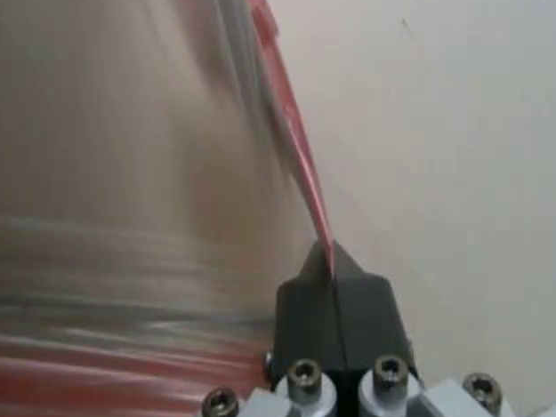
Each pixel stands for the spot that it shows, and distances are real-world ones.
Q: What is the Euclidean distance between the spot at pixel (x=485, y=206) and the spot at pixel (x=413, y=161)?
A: 108 mm.
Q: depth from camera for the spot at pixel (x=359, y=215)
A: 636 mm.
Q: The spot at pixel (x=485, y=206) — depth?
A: 578 mm.
